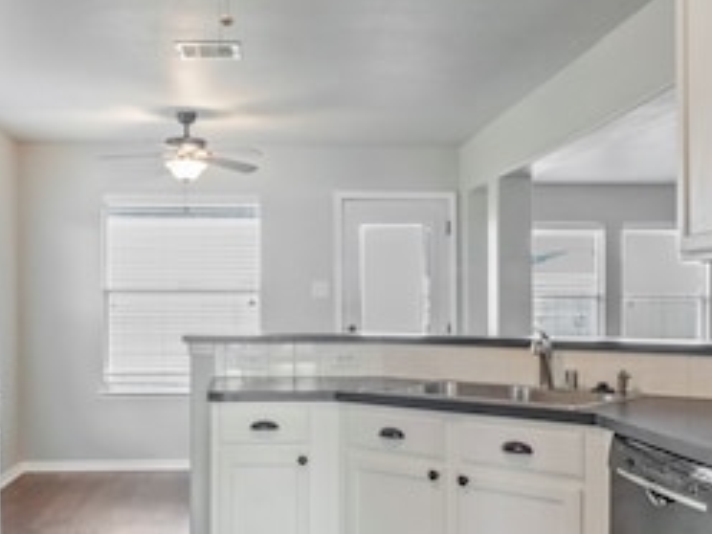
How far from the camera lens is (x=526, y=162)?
548 cm

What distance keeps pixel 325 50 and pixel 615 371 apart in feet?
6.70

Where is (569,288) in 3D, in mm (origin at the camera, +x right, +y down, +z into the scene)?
(1936, 229, 8500)

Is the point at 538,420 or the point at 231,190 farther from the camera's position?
the point at 231,190

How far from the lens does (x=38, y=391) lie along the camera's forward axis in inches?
247

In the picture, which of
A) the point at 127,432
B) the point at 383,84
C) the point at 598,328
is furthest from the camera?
the point at 598,328

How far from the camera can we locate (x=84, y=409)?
20.7 feet

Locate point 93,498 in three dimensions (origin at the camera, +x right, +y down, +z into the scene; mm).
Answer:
(-1648, 1446, 5347)

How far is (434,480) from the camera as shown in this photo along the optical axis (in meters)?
2.87

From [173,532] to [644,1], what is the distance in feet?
10.8

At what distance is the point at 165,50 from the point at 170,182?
2.43m

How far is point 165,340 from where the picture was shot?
649 cm

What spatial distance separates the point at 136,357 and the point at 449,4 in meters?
3.77

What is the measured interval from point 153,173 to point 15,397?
1.89 meters

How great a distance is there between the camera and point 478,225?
6.70 meters

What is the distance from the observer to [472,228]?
674cm

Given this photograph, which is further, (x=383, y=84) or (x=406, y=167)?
(x=406, y=167)

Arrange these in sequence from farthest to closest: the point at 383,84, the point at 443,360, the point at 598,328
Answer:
the point at 598,328 → the point at 383,84 → the point at 443,360

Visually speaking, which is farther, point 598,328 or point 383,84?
point 598,328

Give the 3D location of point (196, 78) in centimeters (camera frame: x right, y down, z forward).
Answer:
(-85, -97, 472)

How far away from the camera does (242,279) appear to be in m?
6.63

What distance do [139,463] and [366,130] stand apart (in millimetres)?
2862

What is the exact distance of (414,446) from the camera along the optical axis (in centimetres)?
292
